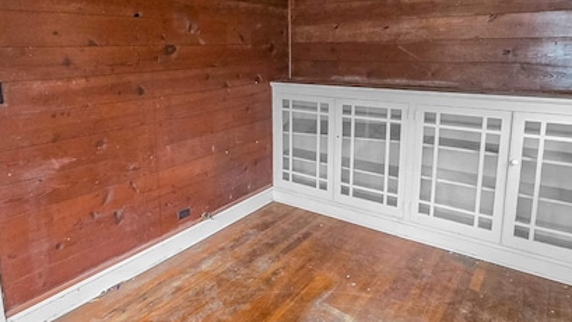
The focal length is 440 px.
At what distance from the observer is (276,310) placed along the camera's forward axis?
2.44 meters

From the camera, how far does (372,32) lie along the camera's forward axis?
351 cm

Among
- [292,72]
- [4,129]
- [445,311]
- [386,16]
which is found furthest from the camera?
[292,72]

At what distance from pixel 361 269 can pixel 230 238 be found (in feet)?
3.28

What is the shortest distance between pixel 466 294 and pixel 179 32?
2359 millimetres

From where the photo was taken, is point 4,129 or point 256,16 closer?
point 4,129

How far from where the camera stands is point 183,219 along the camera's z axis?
3119 mm

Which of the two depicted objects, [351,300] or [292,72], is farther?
[292,72]

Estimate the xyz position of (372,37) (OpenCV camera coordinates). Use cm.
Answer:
(67, -97, 352)

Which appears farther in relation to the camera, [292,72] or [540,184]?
[292,72]

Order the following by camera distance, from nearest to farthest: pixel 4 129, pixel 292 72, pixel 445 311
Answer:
1. pixel 4 129
2. pixel 445 311
3. pixel 292 72

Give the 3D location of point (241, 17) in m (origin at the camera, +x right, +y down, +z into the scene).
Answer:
(-0.35, -1.09, 3.36)

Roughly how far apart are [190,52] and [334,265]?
171 centimetres

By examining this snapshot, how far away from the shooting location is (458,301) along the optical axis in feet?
8.40

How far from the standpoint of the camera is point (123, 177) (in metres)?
2.60

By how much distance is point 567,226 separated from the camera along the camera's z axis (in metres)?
2.78

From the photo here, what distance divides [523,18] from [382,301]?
1976 millimetres

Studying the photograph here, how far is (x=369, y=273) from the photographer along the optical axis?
2.85 meters

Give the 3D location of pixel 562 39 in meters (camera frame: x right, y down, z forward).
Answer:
(1.67, -0.74, 2.84)

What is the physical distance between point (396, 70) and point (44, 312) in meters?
2.87

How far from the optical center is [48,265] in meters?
2.27

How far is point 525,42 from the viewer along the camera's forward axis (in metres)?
2.95

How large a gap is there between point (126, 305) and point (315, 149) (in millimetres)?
1988
